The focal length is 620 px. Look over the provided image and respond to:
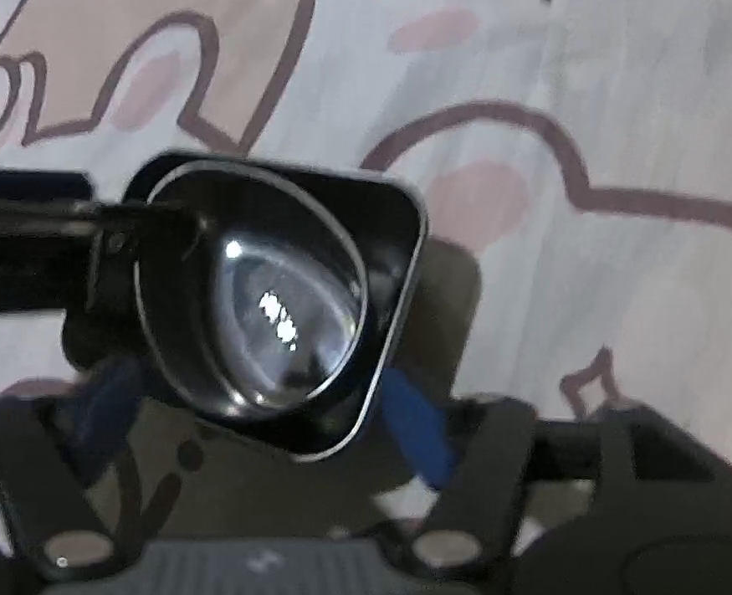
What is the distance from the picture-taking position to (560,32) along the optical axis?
28.4 centimetres

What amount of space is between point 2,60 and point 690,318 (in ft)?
1.648

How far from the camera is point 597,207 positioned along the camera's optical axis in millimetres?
250

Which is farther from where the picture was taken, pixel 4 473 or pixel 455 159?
pixel 455 159

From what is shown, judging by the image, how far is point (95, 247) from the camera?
147 mm

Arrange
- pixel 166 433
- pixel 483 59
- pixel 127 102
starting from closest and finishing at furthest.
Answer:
pixel 166 433, pixel 483 59, pixel 127 102

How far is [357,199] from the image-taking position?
22.7cm

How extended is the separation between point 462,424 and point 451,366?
152 mm

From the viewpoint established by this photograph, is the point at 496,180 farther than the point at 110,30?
No

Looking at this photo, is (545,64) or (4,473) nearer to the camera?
(4,473)

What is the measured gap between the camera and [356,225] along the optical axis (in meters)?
0.233

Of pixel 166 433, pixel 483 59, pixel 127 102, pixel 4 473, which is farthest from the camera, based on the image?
pixel 127 102

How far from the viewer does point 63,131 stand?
1.168 ft

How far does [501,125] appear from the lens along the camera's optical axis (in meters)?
0.275

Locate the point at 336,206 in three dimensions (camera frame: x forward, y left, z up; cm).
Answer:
(23.2, 1.1, 3.4)

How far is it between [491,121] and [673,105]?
9.0 cm

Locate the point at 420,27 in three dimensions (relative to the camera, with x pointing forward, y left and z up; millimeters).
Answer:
(309, -32, 142)

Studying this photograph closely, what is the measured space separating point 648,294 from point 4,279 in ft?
0.734

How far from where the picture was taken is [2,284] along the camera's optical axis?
127 mm

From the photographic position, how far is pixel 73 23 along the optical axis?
401 millimetres

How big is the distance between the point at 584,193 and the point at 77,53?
1.149 ft

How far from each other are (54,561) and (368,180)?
0.184 m

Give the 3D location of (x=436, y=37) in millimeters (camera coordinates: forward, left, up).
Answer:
(303, -40, 133)
